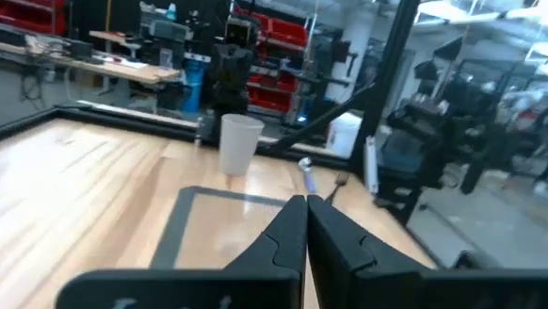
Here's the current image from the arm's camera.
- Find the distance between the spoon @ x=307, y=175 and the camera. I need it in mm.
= 723
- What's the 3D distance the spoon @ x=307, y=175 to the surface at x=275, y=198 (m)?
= 0.174
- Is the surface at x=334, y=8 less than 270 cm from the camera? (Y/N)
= N
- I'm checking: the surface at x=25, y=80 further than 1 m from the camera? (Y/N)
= Y
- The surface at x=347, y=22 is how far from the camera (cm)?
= 461.4
